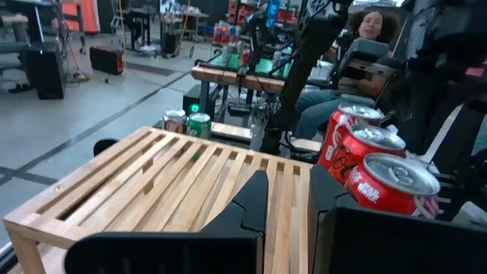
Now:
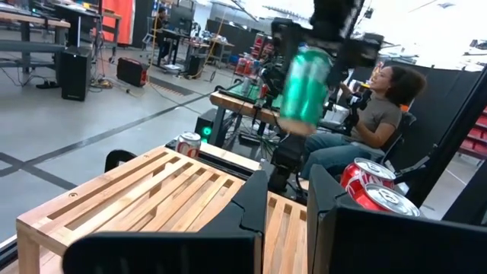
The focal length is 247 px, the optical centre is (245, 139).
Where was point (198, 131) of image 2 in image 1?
[185, 109]
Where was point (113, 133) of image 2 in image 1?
[101, 126]
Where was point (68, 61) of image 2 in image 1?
[35, 59]
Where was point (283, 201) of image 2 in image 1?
[275, 159]
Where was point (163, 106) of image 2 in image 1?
[146, 91]
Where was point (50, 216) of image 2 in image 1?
[38, 211]
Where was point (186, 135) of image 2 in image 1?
[171, 113]
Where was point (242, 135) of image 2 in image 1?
[231, 107]
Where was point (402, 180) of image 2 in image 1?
[392, 122]
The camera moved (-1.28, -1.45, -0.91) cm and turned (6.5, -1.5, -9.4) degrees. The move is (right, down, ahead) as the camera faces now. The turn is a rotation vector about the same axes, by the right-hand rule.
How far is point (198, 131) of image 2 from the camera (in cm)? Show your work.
Same point in image 1: (185, 109)
Lens distortion: small
Without the rotation = (185, 109) rotated by (-6.5, 1.5, 9.4) degrees = (196, 128)
Disparity in y = 128 - 131 = -3 px, too small to triangulate
Depth by eye ≈ 239.6 cm
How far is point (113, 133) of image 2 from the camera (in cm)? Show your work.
Same point in image 1: (101, 126)
Lens distortion: small
Without the rotation = (101, 126) rotated by (-6.5, 1.5, 9.4) degrees = (112, 132)
Disparity in x = 112 - 113 = -1 px, too small to triangulate
Depth by eye ≈ 261.1 cm
